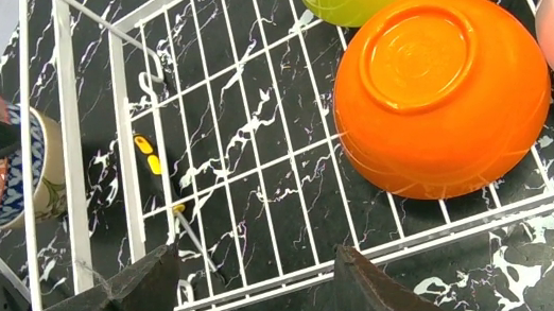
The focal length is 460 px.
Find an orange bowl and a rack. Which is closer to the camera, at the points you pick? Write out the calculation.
Orange bowl: pixel (443, 80), depth ≈ 21.2 cm
Rack: pixel (139, 104), depth ≈ 44.0 cm
Depths: 21.2 < 44.0
Closer: orange bowl
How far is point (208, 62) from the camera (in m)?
0.410
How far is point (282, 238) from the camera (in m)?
0.345
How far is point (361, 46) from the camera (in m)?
0.237
